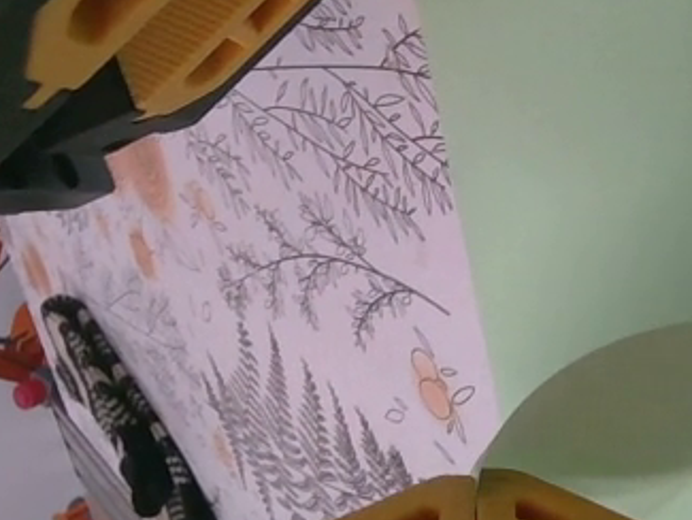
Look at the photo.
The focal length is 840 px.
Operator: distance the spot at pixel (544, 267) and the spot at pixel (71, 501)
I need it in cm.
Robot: 72.8 centimeters
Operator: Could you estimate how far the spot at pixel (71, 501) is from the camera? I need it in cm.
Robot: 77.8 centimeters
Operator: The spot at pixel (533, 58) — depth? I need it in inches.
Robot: 4.6 inches
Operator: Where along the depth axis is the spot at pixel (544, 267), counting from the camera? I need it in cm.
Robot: 13.2 centimeters
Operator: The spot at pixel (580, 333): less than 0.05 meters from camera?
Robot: no
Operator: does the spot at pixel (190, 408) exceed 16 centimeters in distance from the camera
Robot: yes
